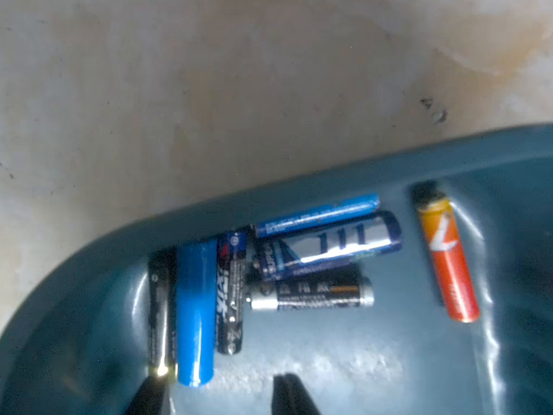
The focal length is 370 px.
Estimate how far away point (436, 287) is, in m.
0.14
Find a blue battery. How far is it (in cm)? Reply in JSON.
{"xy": [197, 254], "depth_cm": 12.1}
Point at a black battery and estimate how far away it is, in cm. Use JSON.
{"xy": [336, 288], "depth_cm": 12.5}
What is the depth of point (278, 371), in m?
0.14
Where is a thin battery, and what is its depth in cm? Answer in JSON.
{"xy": [295, 254], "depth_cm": 11.9}
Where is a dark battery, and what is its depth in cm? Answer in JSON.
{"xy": [233, 268], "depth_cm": 12.2}
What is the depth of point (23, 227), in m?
0.14
